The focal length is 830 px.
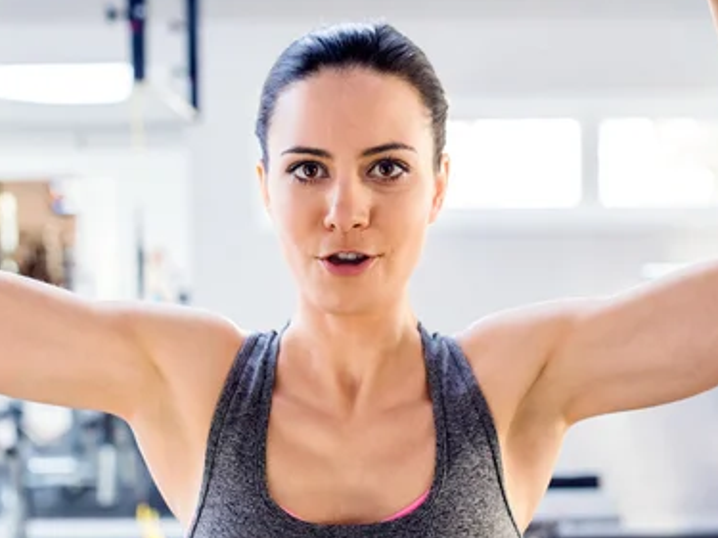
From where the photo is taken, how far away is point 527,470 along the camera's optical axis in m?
0.85

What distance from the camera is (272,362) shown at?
87 cm

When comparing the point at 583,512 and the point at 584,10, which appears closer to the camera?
the point at 583,512

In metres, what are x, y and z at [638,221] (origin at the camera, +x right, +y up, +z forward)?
(1.45, 0.25, 4.33)

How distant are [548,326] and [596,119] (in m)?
3.71

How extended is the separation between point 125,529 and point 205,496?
157 inches

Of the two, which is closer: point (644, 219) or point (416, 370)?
point (416, 370)

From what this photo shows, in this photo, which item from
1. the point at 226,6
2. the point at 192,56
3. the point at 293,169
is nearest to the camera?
the point at 293,169

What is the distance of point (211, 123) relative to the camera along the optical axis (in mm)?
4323

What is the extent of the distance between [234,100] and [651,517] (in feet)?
10.2

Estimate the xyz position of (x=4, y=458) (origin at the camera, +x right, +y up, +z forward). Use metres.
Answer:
(-1.58, -0.85, 3.68)

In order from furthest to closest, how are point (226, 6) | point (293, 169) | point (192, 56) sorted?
point (226, 6)
point (192, 56)
point (293, 169)

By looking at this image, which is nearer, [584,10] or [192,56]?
[192,56]

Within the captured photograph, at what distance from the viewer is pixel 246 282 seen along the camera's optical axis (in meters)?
4.34

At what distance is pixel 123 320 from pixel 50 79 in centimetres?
230

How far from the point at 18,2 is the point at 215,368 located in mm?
3912

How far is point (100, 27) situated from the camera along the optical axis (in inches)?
166

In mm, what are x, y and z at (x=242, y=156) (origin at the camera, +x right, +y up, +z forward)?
(-605, 583, 4340)

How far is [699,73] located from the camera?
168 inches

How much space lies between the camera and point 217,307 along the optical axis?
4364 millimetres

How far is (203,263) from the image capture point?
4.35 metres

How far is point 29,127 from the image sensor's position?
4744mm

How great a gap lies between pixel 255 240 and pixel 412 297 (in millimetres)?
871
